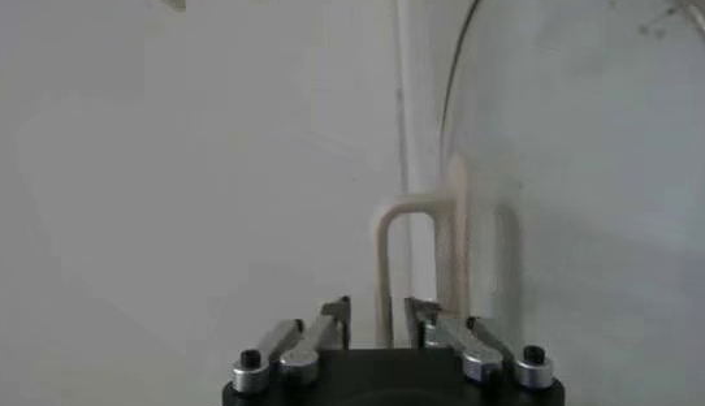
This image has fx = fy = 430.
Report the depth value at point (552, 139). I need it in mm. Its depth is about 163 mm.
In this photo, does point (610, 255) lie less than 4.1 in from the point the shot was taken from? Nope
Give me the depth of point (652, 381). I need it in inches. Estimated at 4.6 in.
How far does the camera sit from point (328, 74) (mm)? Point (328, 74) sits about 555 mm away.
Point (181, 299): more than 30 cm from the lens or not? Yep
